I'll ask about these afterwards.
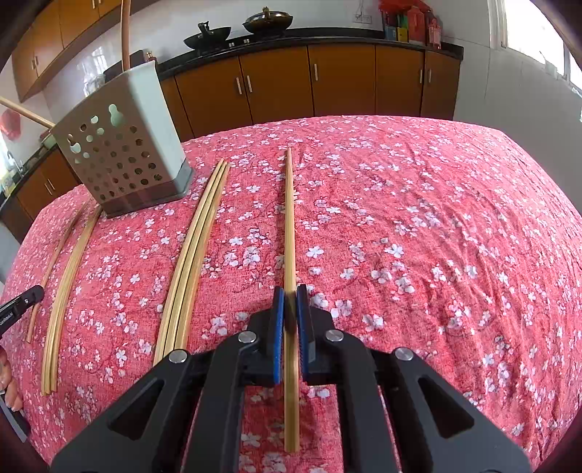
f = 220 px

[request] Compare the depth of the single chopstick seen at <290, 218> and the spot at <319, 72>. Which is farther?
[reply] spot at <319, 72>
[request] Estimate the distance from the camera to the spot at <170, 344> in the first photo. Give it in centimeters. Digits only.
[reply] 11.2
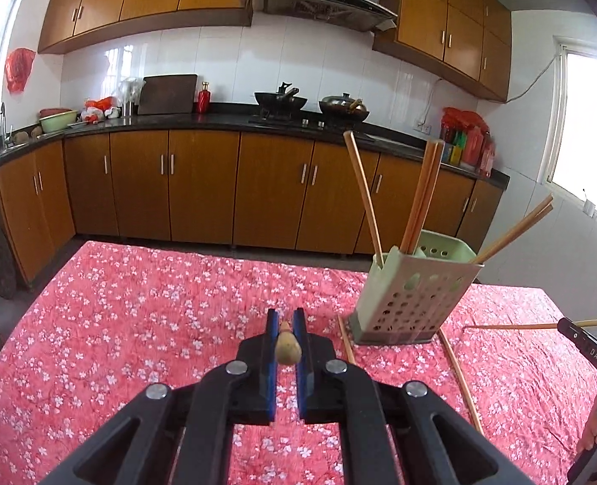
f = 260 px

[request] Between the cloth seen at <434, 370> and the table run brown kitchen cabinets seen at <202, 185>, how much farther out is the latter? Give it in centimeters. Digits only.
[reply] 102.6
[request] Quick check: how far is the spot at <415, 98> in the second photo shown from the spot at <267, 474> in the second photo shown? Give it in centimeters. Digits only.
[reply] 226.1
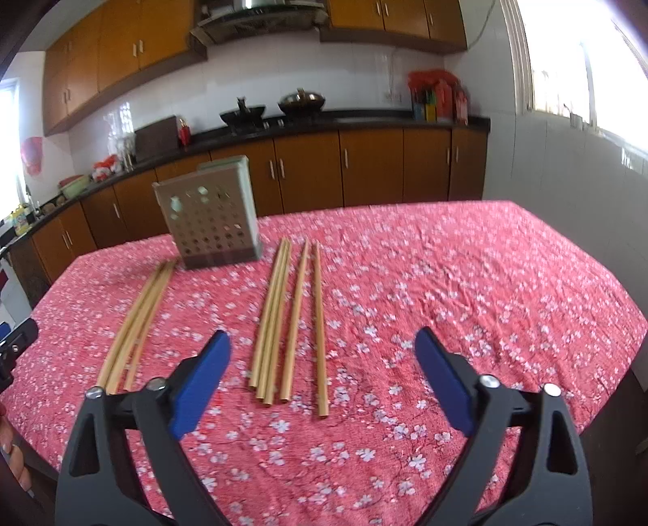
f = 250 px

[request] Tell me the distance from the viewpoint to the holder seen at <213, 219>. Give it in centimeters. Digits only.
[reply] 31.6
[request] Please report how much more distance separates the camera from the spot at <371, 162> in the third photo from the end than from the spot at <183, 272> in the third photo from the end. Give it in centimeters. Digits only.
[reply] 7.2
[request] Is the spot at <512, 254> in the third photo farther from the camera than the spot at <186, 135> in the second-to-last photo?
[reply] No
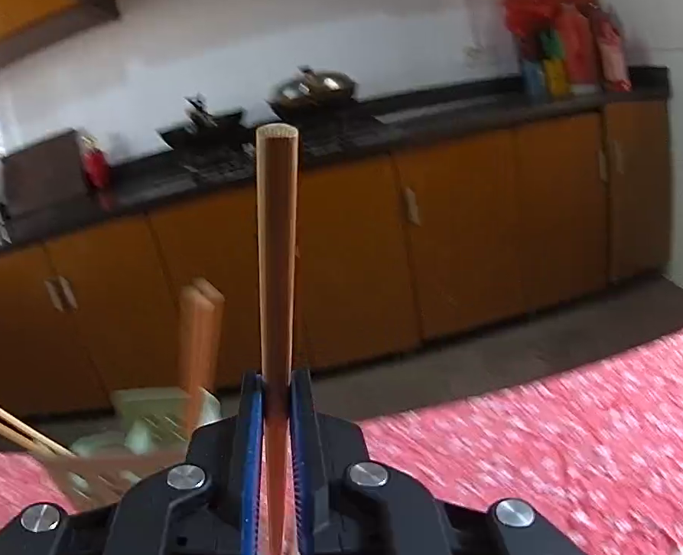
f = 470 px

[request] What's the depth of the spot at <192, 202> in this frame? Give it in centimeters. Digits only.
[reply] 133.8
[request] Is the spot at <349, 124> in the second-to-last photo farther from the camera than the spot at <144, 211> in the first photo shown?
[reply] Yes
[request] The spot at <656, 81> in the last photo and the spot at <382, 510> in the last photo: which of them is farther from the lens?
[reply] spot at <656, 81> in the last photo
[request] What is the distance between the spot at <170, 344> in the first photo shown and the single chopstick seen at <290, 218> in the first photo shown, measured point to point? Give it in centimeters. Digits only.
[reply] 12.2
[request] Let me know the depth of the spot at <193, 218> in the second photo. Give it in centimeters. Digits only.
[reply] 139.8
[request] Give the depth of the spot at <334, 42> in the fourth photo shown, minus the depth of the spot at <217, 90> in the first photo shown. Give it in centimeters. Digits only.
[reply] 71.6
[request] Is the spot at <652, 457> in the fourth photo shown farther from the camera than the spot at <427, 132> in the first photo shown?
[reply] Yes
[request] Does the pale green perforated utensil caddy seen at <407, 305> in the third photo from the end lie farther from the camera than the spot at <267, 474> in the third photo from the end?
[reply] Yes
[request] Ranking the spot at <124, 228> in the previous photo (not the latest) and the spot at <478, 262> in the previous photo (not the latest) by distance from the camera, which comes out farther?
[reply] spot at <124, 228> in the previous photo (not the latest)
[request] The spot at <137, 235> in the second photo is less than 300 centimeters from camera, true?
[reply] Yes
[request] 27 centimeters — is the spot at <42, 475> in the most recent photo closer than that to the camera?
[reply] No
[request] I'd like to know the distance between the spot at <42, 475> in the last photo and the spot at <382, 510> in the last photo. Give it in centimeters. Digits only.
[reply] 53.4
